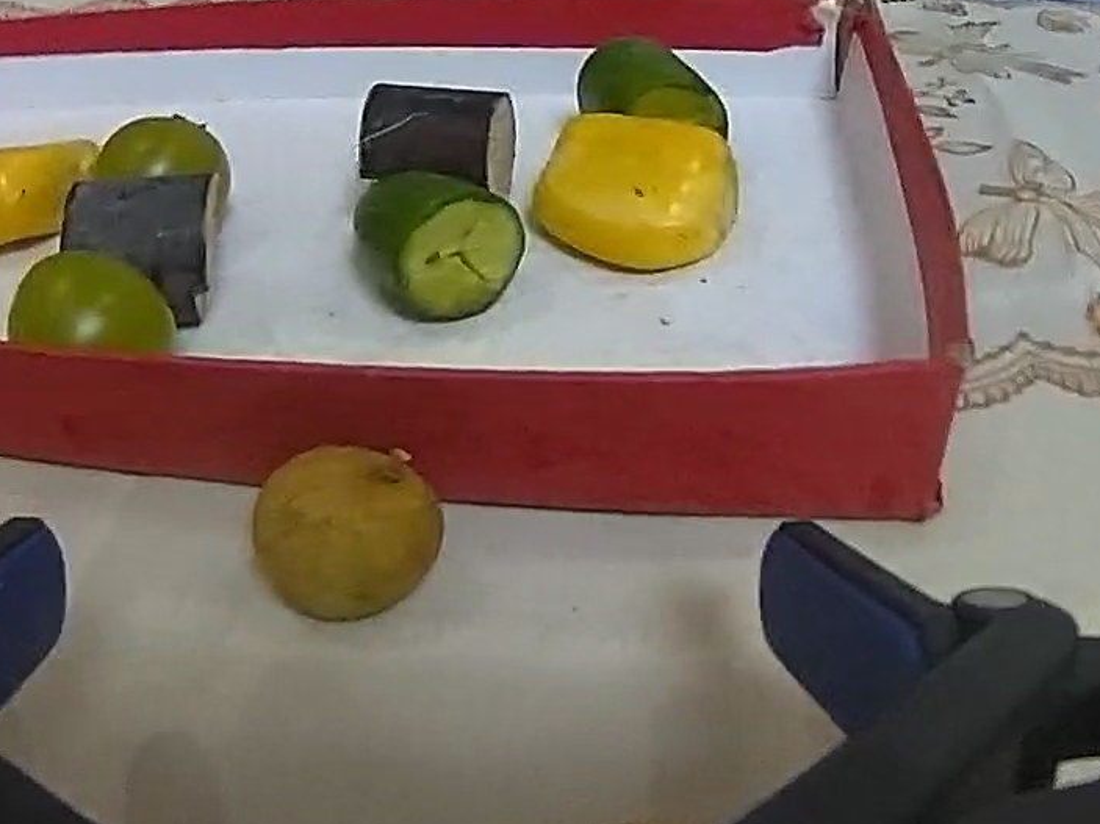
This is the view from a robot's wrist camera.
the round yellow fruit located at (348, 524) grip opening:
0.031 meters
